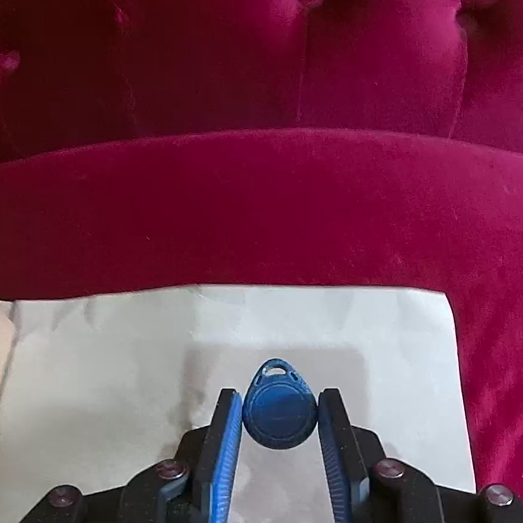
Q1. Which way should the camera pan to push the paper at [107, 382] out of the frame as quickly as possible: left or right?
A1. right

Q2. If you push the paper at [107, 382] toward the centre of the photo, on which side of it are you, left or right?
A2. left

